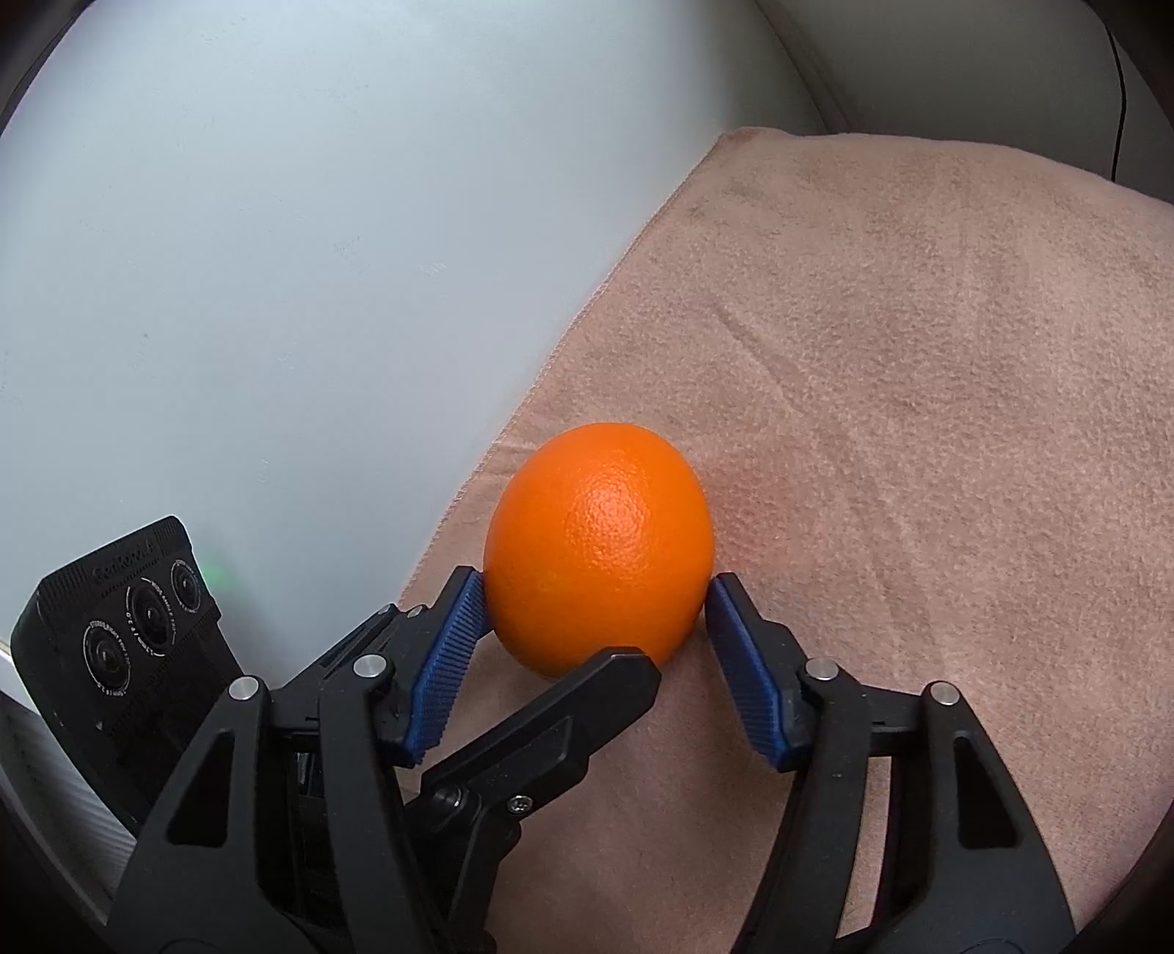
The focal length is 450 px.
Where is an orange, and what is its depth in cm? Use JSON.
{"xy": [601, 531], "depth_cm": 10.2}
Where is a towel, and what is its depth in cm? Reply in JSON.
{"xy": [902, 356], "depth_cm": 11.4}
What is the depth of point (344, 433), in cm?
17.0
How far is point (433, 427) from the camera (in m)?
0.19
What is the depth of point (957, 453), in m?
0.09
